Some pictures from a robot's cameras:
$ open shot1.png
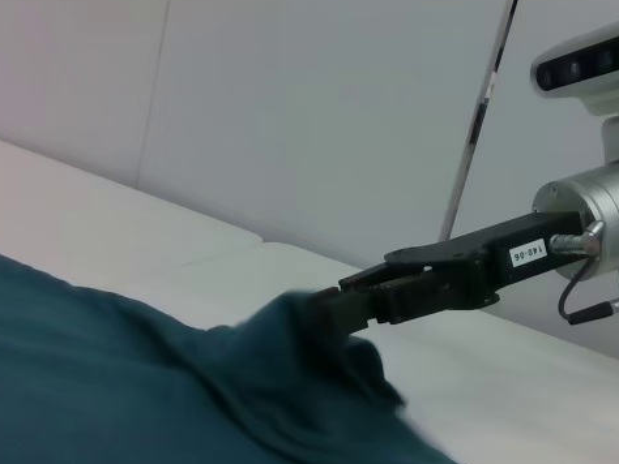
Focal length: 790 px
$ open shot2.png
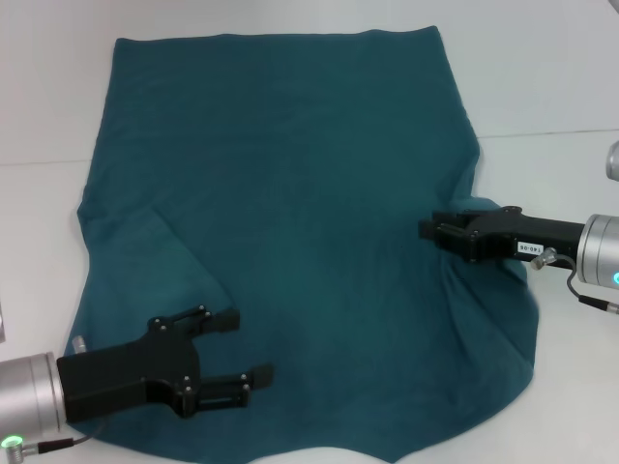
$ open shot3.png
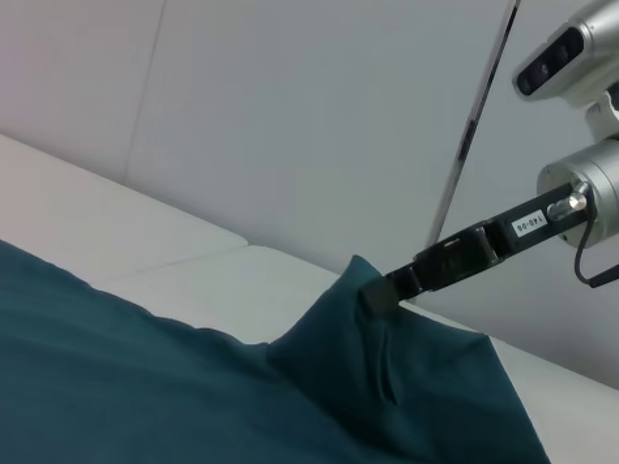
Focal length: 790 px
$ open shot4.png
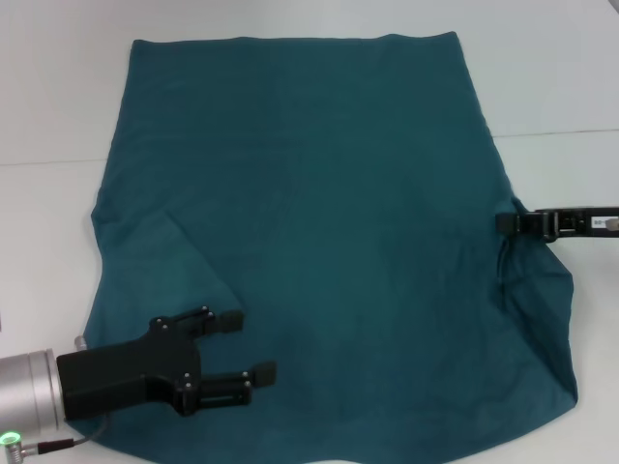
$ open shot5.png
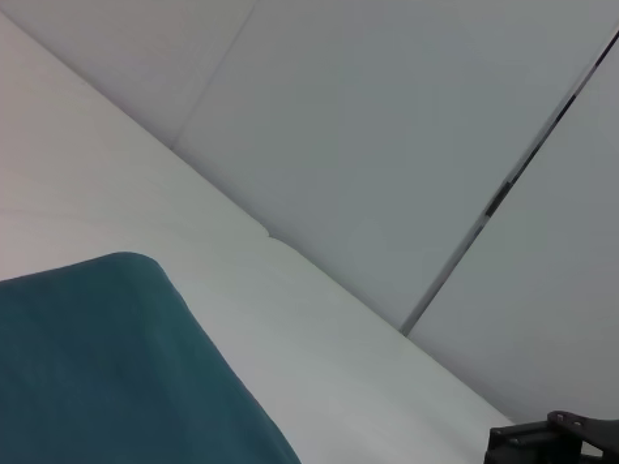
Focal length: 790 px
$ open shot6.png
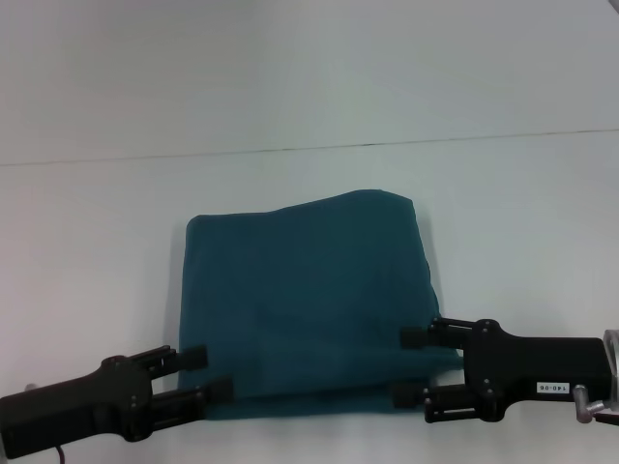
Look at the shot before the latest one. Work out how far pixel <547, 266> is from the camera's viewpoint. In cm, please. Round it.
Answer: 82 centimetres
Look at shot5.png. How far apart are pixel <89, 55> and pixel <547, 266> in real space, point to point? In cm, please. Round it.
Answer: 65 centimetres
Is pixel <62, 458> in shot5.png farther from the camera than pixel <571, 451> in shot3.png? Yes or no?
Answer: No
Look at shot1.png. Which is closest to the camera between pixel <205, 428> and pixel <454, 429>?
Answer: Pixel <205, 428>
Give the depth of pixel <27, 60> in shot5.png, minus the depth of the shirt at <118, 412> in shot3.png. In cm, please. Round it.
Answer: 54 centimetres
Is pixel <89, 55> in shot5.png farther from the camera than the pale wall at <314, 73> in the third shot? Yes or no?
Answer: Yes
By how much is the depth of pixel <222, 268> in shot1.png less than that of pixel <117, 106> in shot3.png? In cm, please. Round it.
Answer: 21 centimetres
